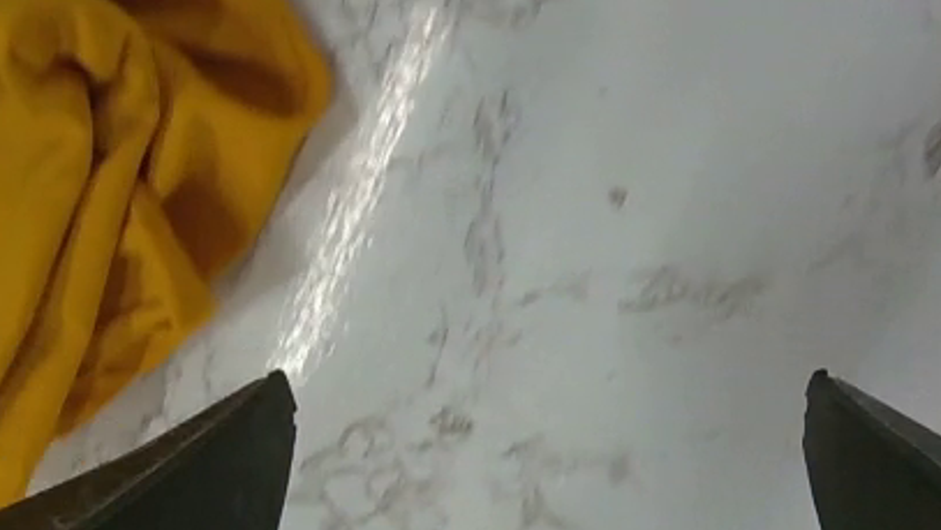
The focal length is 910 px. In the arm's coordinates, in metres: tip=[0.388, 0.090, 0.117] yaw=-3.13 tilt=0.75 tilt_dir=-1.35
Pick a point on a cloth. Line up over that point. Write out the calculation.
Cloth: pixel (77, 89)
Where the gripper would land: (617, 305)
Offset right in the picture ≈ -0.123 m
Offset up in the picture ≈ 0.056 m
Picture right, in the arm's axes = (cos(yaw), sin(yaw)) = (cos(-3.13), sin(-3.13)) = (-1.000, -0.012)
Picture up, in the arm's axes = (-sin(yaw), cos(yaw)) = (0.012, -1.000)
Move = offset right × picture right + offset up × picture up = -0.123 × (-1.000, -0.012) + 0.056 × (0.012, -1.000) = (0.124, -0.055) m
Target = tip + move = (0.388, 0.090) + (0.124, -0.055) = (0.512, 0.035) m
Distance to move = √(0.124² + (-0.055)²) = 0.136 m
Lined up before the move (within 0.02 m)? 0.136 ≥ 0.02, so no
